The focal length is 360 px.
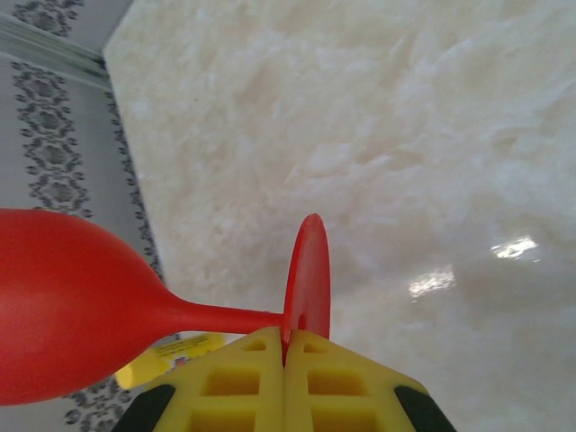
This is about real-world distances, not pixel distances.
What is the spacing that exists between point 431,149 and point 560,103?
0.07 meters

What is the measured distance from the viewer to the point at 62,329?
116 mm

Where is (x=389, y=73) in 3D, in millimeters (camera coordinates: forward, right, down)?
(267, 81, -111)

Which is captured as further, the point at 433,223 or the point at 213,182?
the point at 213,182

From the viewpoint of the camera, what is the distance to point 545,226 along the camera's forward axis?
0.21 meters

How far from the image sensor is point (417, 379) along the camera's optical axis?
0.25 meters

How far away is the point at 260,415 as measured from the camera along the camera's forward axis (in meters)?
0.06

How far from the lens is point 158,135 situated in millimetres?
448

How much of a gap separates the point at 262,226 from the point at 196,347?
0.436ft

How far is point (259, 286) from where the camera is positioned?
339mm

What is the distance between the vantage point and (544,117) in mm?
208

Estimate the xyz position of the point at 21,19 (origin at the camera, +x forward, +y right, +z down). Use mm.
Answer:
(501, -373, -285)

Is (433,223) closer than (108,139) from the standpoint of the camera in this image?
Yes

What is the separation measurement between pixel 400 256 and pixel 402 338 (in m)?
0.06

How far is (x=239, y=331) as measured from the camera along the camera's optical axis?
0.12 metres

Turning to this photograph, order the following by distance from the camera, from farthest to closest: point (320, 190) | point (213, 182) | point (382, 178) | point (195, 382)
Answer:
point (213, 182) → point (320, 190) → point (382, 178) → point (195, 382)

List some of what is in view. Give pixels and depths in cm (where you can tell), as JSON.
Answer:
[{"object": "yellow tube", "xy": [170, 358], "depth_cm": 31.3}, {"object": "red wine glass", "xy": [63, 301]}]

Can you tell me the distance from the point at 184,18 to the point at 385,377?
1.540 feet
